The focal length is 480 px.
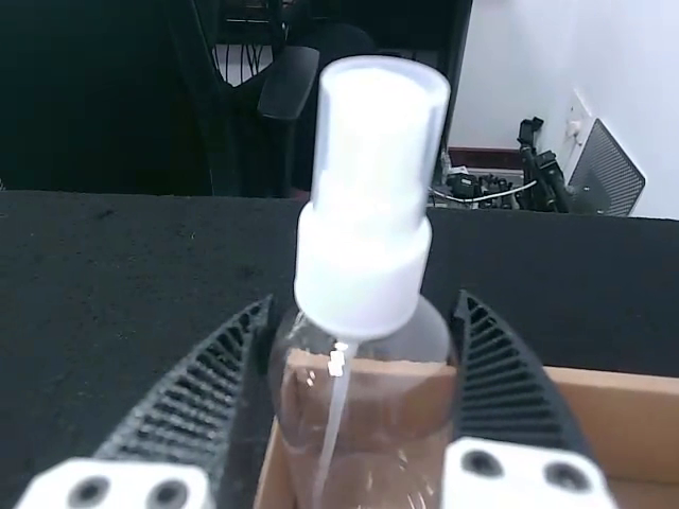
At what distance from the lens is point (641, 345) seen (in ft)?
0.709

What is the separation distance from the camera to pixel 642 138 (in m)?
0.960

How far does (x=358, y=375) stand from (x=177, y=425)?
0.127ft

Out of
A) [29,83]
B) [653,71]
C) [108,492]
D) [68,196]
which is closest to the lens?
[108,492]

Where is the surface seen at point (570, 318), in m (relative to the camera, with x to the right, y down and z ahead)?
(0.112, 0.033, 0.229)

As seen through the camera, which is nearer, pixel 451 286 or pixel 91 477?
pixel 91 477

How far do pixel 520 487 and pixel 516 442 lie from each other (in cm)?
1.3

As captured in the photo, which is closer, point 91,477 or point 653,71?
point 91,477

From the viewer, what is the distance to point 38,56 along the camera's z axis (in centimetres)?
50.8

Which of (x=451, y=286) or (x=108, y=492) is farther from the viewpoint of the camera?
(x=451, y=286)

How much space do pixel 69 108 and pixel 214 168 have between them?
0.170 meters

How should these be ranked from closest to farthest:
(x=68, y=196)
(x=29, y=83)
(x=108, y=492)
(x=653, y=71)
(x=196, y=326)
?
(x=108, y=492)
(x=196, y=326)
(x=68, y=196)
(x=29, y=83)
(x=653, y=71)

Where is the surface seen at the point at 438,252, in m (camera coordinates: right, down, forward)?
(0.058, 0.002, 0.265)

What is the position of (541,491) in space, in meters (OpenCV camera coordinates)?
(0.032, 0.037, 0.074)

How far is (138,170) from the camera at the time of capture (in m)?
0.593

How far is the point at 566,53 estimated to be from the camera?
1.345 m

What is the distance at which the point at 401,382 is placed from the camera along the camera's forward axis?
109 millimetres

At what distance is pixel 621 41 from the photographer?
1.047 m

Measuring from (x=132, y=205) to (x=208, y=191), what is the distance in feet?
1.018

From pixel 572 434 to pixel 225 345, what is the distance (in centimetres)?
7.3

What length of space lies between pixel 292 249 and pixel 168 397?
0.574 ft

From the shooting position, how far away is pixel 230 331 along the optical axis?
0.115 m

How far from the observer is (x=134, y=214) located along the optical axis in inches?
11.61
